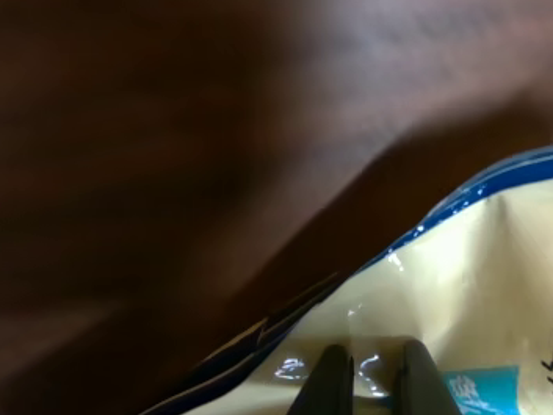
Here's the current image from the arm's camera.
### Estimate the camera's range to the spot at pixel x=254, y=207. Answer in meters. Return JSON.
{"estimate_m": 0.096}

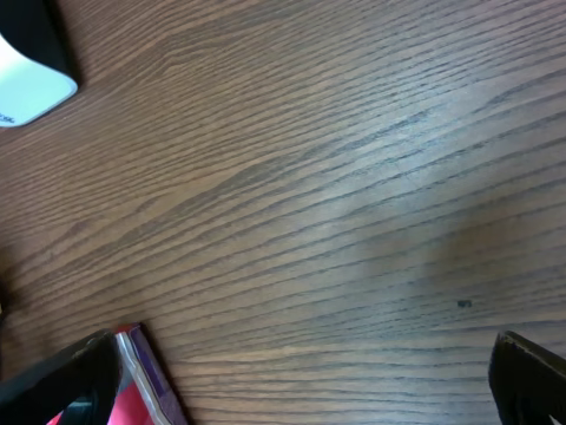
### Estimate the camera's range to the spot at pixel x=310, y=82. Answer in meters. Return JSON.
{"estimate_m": 0.228}

